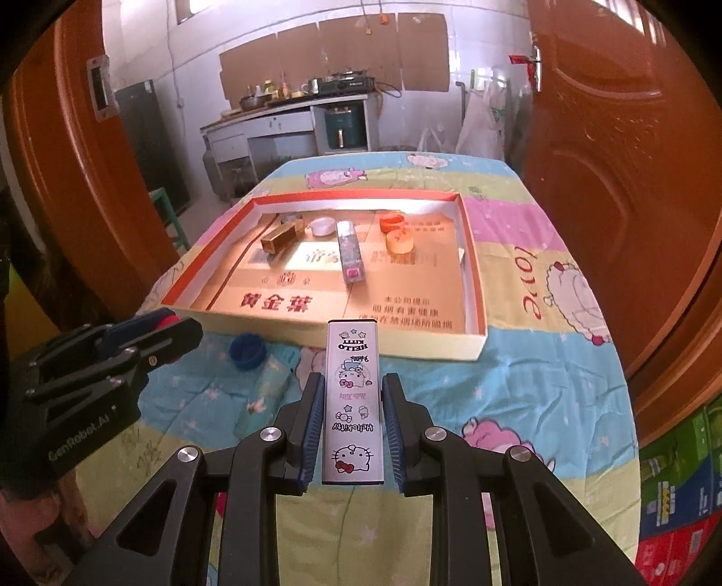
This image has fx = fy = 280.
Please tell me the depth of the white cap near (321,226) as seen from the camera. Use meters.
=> Around 0.322 meters.
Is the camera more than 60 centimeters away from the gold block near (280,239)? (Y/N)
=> N
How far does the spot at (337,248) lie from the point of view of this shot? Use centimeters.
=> I'd say 30.1 centimeters.
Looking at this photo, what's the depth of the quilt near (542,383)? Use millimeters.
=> Close to 172 millimeters.
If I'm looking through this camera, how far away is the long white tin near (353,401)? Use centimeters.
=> Somewhere near 11.4 centimeters.
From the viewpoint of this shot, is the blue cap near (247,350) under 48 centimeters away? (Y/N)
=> Y
